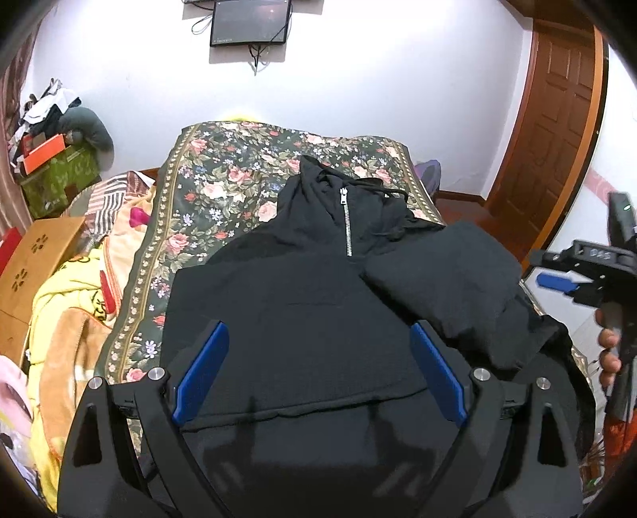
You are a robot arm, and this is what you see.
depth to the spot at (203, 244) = 40 cm.
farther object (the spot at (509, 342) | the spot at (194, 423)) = The spot at (509, 342).
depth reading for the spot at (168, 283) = 34 cm.
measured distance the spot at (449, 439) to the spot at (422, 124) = 172 cm.
